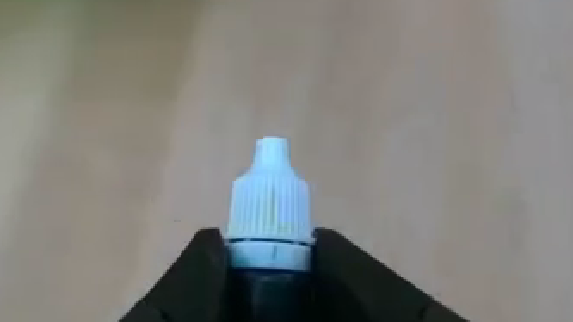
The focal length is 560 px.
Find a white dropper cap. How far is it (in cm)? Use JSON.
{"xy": [271, 188], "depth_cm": 9.9}
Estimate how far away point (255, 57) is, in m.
0.206
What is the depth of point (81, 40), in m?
0.212
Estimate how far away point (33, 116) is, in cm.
20.0
